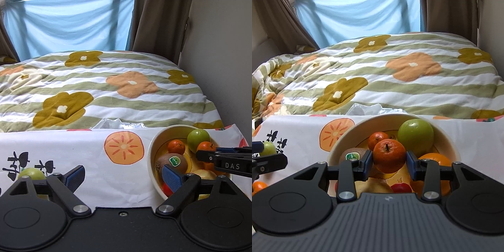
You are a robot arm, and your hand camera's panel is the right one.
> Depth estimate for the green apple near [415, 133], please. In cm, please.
19.1 centimeters
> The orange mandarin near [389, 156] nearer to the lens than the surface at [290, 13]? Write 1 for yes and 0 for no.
1
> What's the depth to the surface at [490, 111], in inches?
16.2 inches
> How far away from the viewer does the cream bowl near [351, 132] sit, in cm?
23.9 centimeters
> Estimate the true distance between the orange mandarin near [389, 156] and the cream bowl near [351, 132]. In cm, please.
12.9 centimeters
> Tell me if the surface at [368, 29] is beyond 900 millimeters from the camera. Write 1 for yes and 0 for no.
1
